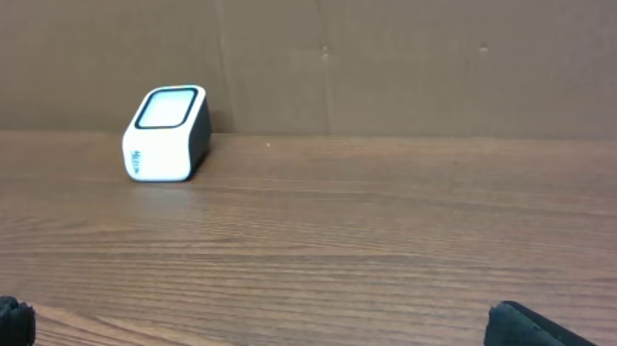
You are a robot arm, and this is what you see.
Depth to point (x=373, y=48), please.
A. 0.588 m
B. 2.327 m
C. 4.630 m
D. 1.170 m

A

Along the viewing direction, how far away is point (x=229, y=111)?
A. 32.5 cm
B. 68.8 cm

B

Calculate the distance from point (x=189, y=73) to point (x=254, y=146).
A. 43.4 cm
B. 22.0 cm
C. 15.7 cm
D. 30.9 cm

C

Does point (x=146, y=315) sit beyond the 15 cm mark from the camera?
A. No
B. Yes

B

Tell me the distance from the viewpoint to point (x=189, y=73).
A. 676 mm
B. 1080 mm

A

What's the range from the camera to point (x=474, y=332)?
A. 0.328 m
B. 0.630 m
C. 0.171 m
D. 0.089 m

A

